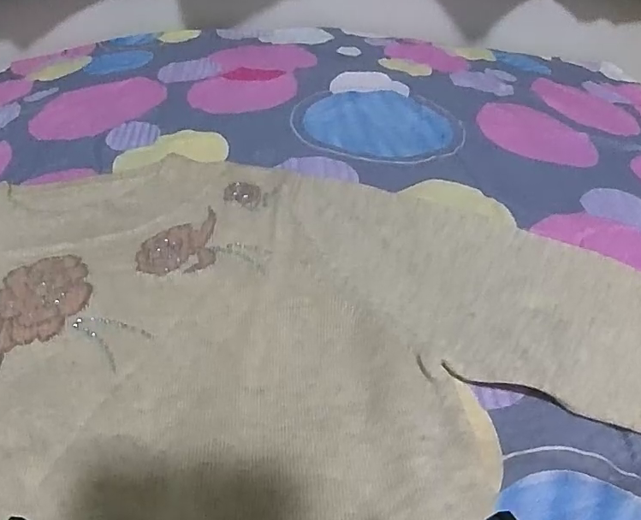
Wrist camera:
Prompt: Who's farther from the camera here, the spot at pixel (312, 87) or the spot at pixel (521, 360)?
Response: the spot at pixel (312, 87)

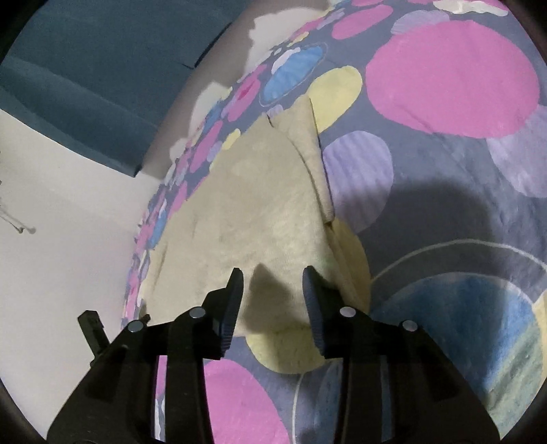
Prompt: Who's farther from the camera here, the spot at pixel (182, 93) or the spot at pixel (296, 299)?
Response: the spot at pixel (182, 93)

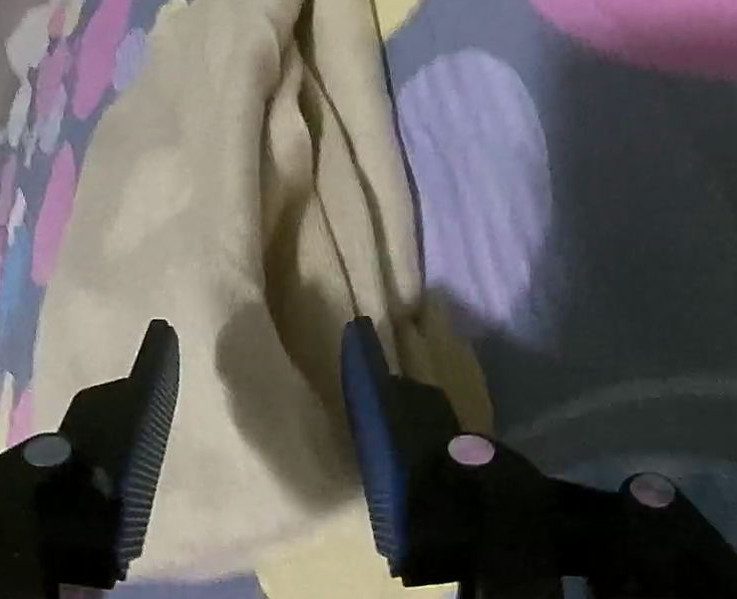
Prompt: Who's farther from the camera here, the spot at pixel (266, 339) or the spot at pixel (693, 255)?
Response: the spot at pixel (266, 339)

